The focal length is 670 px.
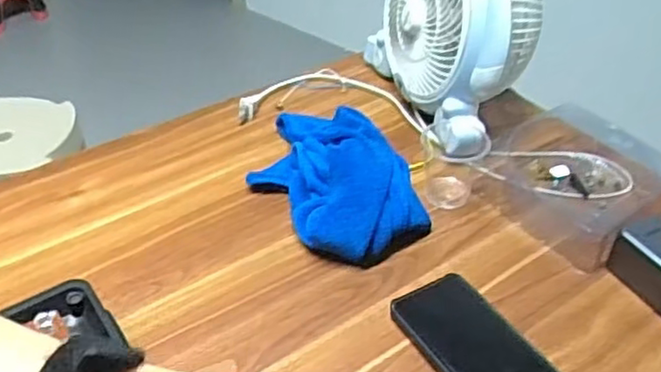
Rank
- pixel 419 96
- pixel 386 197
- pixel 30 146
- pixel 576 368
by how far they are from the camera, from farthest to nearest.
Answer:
pixel 30 146 → pixel 419 96 → pixel 386 197 → pixel 576 368

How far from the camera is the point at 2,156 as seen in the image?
1.26 meters

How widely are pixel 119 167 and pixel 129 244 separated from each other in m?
0.13

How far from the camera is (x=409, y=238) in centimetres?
68.1

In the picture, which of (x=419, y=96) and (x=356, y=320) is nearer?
(x=356, y=320)

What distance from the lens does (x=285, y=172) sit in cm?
73.3

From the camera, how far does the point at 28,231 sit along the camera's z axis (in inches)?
26.80

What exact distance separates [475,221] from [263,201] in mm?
225

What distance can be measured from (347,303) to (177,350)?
15.4cm

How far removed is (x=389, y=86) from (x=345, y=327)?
414 millimetres

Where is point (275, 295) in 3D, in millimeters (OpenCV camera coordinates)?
(-50, 100, 614)

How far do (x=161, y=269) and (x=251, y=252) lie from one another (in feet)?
0.28

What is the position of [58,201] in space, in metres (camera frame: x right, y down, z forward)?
(-0.288, 0.016, 0.713)

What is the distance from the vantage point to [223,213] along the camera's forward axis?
701 millimetres

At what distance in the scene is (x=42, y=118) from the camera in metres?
1.32

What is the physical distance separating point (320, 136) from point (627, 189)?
352mm

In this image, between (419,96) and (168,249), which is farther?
(419,96)

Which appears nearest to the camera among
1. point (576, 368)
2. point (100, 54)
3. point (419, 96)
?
point (576, 368)

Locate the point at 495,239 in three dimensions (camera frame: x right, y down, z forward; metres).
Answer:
(0.168, 0.055, 0.683)

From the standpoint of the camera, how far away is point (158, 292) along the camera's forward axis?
23.91 inches

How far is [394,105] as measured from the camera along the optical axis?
2.894 ft

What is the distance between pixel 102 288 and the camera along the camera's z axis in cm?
61.1

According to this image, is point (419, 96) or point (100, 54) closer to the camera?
point (419, 96)
